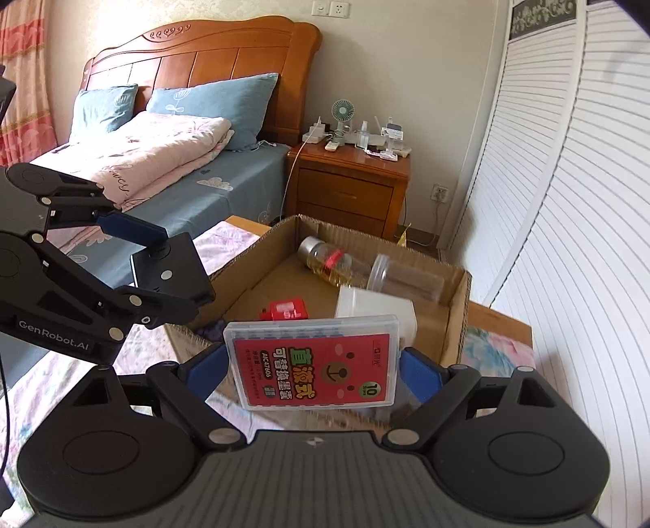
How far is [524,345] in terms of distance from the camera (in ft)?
1.150

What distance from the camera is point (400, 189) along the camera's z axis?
1070 millimetres

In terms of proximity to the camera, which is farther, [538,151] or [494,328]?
[538,151]

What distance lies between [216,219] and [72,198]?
69.1 cm

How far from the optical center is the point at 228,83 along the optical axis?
3.510 feet

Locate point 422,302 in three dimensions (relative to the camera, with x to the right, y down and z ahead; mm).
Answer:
(142, 32, 388)

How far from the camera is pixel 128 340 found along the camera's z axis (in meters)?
0.305

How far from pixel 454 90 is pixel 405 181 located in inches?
22.97

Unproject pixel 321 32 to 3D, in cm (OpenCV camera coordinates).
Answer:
(2.6, -113.6, 106.5)

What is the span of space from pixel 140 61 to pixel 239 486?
2.007 m

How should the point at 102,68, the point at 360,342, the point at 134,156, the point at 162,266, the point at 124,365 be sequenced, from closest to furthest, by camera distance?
the point at 360,342, the point at 162,266, the point at 124,365, the point at 134,156, the point at 102,68

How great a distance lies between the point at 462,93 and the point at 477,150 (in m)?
0.283

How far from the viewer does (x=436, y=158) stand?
1.302 metres

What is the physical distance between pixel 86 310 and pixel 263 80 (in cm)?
130.2

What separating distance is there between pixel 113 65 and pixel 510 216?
2.254 meters

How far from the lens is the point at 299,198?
1.209 m

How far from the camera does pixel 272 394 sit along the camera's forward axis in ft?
0.429

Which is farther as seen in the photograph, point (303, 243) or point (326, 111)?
point (326, 111)

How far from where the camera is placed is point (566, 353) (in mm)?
365

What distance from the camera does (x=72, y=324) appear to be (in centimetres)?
8.8

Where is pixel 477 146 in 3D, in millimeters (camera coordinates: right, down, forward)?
(759, -618, 1178)

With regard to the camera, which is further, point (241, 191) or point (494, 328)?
point (241, 191)

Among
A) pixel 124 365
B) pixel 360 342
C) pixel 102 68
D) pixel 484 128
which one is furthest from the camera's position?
pixel 102 68
